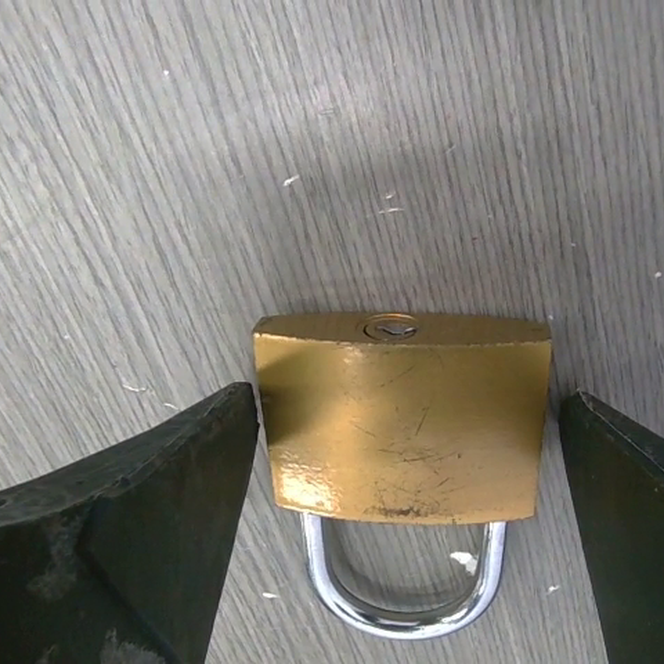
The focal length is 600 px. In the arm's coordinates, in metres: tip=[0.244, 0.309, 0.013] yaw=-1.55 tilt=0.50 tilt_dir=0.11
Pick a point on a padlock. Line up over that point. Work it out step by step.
Padlock: pixel (406, 394)
Spot straight below the gripper: (407, 401)
Error right in the image ≈ 0.000 m
Error up in the image ≈ 0.010 m
Image right, in the arm's axes = (cos(yaw), sin(yaw)) = (cos(-1.55), sin(-1.55)) = (0.021, -1.000)
Image up, in the arm's axes = (-sin(yaw), cos(yaw)) = (1.000, 0.021)
Move = error right * image right + error up * image up = 0.000 * (0.021, -1.000) + 0.010 * (1.000, 0.021) = (0.010, 0.000) m
Target = tip + move = (0.244, 0.309) + (0.010, 0.000) = (0.254, 0.309) m
Distance to move = sqrt(0.010^2 + 0.000^2) = 0.010 m
Already lined up (within 0.02 m)? 0.010 < 0.02, so yes
